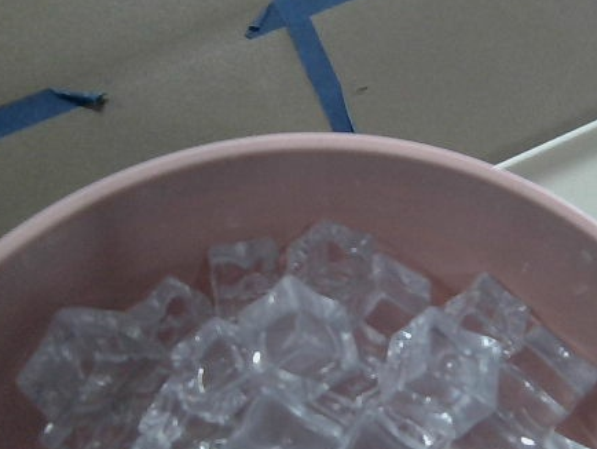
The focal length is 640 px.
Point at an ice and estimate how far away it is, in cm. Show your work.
Pixel: (244, 272)
Opposite edges: (210, 283), (278, 271)
Size in the image = √((278 - 210)² + (283 - 271)²) = 69 px
Physical size ≈ 1.8 cm
Depth = focal length · physical size / size in the image = 640 · 1.8 / 69 = 16.7 cm
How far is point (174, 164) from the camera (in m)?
0.12
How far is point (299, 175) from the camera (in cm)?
14.1
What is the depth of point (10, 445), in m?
0.16
